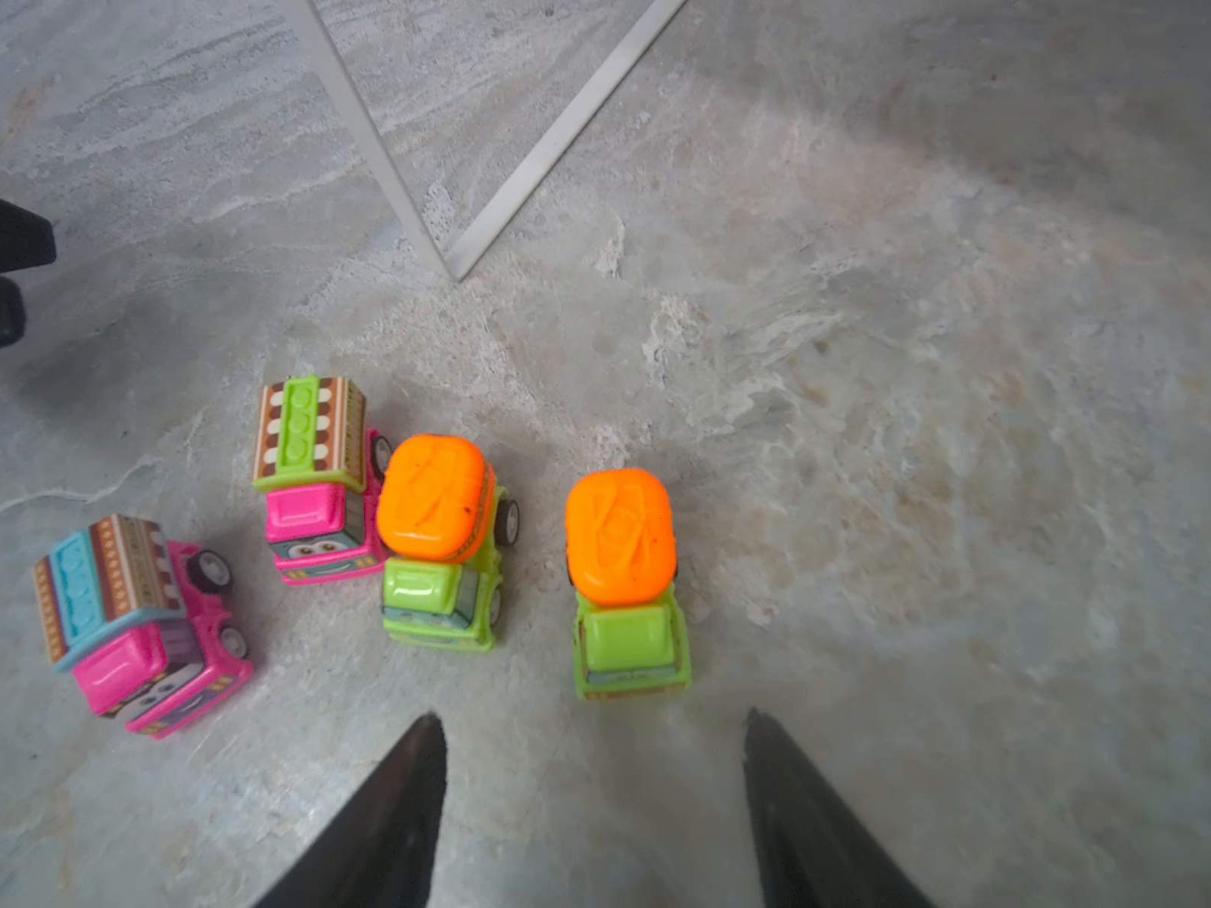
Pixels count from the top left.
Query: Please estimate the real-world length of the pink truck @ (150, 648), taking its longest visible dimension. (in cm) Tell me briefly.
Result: I'd put the pink truck @ (150, 648) at 5.8 cm.
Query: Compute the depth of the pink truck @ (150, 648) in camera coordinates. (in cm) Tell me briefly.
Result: Close to 12.7 cm.
